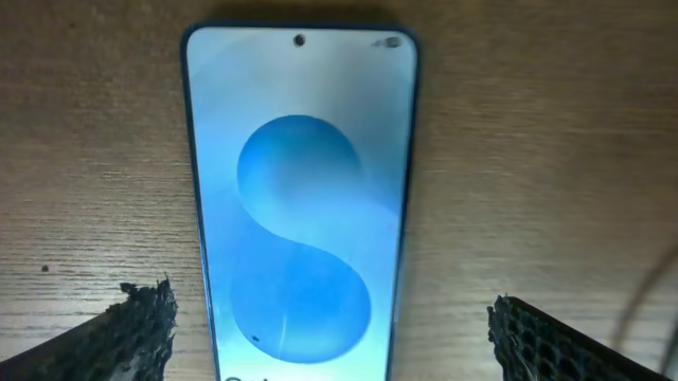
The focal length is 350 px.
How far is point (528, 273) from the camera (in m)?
0.140
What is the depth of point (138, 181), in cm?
13.0
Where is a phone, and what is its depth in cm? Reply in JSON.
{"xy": [300, 89], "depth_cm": 11.0}
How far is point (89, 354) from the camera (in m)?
0.064
